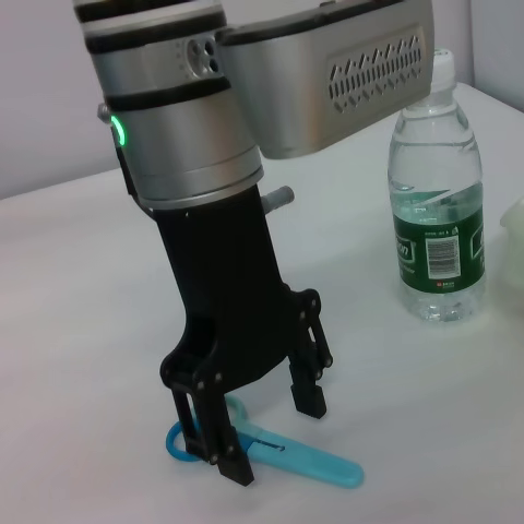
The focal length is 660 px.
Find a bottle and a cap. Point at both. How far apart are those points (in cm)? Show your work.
Bottle: at (435, 171), depth ≈ 40.2 cm
Cap: at (444, 70), depth ≈ 37.8 cm
Difference across the image ≈ 5.4 cm
Depth difference = 40.2 - 37.8 = 2.4 cm
Total distance = √(difference across the image² + depth difference²) = √(5.4² + 2.4²) = 5.9 cm
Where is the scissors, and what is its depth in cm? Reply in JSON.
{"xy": [265, 447], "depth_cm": 37.8}
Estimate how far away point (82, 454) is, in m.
0.402
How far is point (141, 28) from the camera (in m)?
0.244
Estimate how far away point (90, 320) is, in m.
0.521
